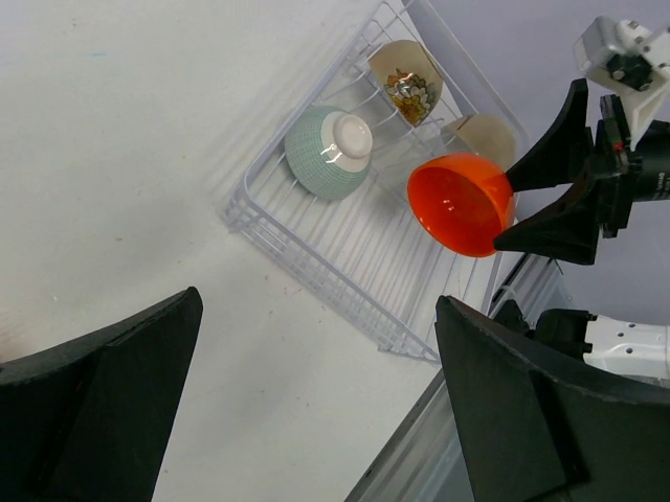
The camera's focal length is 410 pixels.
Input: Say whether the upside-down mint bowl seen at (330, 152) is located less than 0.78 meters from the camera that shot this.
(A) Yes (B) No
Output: A
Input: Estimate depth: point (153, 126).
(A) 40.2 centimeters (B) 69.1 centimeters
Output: A
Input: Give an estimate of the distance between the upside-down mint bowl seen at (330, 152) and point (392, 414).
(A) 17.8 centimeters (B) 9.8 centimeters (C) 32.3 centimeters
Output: C
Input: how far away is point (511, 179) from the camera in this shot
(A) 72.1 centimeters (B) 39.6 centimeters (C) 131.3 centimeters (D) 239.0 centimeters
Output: B
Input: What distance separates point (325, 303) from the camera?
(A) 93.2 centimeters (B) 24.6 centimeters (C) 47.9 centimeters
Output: C
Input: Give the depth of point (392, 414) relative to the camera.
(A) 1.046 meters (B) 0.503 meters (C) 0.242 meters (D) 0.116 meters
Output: B
